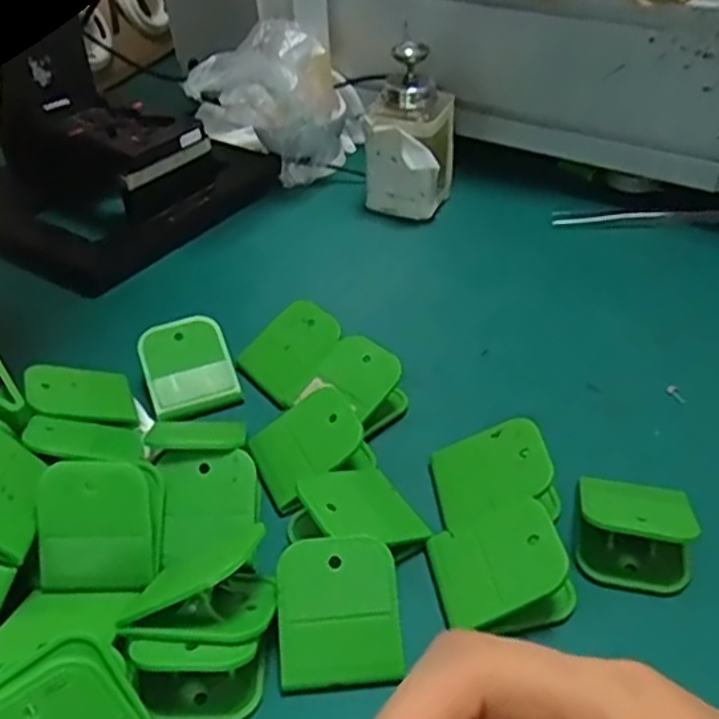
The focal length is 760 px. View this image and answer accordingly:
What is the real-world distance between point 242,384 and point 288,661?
0.17 meters

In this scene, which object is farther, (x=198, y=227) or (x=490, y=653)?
(x=198, y=227)

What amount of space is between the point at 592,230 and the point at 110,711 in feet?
1.40

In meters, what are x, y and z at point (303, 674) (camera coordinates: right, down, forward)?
(-0.022, 0.121, 0.291)

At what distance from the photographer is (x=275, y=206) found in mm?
602

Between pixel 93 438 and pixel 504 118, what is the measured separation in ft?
1.28

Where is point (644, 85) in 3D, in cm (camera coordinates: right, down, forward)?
(18.6, -17.9, 49.5)

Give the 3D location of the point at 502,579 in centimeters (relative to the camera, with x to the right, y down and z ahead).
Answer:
(5.7, 8.8, 30.5)

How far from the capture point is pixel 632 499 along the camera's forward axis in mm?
332

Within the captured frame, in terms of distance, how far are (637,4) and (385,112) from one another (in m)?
0.17

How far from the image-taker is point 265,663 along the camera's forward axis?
29.6 cm

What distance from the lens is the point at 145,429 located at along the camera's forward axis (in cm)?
39.5

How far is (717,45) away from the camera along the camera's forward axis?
451 millimetres

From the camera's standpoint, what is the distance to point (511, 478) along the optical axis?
335mm

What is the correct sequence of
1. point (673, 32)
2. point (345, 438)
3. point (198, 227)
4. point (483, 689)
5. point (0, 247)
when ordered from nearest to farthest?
point (483, 689), point (345, 438), point (673, 32), point (0, 247), point (198, 227)

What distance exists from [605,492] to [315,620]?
0.461 feet

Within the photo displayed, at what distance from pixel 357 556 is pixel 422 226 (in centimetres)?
31.8

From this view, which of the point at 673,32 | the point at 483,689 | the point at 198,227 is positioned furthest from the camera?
the point at 198,227

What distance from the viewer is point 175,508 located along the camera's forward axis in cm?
34.0

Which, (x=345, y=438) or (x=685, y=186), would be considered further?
(x=685, y=186)

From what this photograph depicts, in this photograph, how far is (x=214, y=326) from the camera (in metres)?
0.43

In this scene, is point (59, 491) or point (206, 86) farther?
point (206, 86)

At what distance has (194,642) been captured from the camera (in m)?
0.28
